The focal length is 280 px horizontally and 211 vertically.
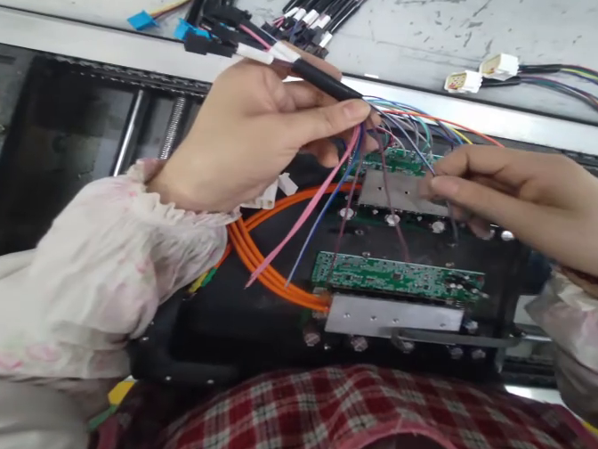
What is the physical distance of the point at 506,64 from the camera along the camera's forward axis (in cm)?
21.1

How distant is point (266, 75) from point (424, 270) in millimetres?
247

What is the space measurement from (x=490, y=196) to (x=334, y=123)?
97 millimetres

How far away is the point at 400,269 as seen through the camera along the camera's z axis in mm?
265

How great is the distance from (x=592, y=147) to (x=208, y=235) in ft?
1.177

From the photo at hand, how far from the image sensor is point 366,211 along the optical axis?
9.85 inches

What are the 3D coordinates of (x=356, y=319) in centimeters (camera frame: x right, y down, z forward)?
(4.8, 9.8, 24.2)

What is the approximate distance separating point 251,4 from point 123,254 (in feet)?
0.975

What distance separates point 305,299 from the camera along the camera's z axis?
0.250 meters

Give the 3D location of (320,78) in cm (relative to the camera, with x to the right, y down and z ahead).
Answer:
(1.1, -9.8, 12.6)

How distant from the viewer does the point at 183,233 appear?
156 mm

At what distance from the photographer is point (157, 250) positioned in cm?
15.6

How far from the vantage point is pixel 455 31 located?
0.708 feet

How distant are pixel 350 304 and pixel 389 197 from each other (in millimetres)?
118

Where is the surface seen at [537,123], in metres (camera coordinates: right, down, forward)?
(0.232, -0.128, 0.230)

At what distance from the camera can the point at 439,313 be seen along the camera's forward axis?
0.244 m

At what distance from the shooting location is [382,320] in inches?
9.57
